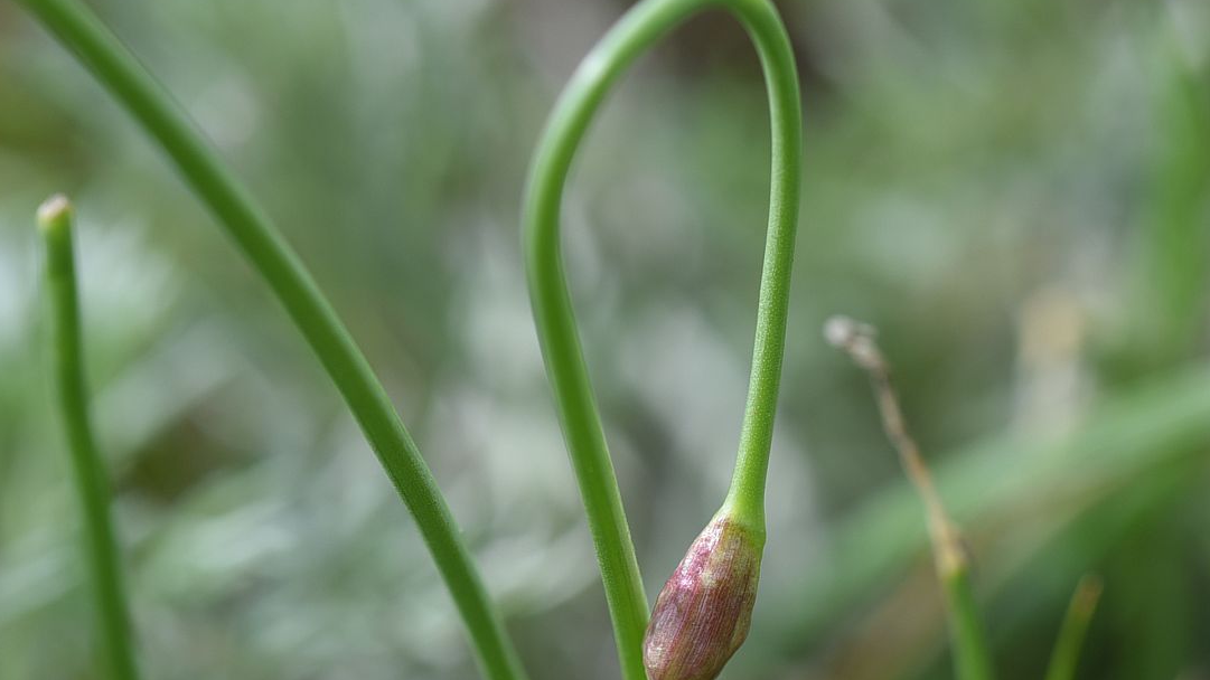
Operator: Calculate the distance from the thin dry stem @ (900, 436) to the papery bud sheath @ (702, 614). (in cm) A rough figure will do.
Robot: It comes to 4 cm.
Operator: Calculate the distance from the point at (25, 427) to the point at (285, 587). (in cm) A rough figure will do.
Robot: It comes to 3 cm.
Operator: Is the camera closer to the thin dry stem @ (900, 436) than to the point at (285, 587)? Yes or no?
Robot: yes
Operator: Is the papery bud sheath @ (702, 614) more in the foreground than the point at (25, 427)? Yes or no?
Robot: yes
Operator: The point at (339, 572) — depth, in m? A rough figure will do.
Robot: About 0.21 m from the camera.
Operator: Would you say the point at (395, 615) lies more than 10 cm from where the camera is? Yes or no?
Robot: yes
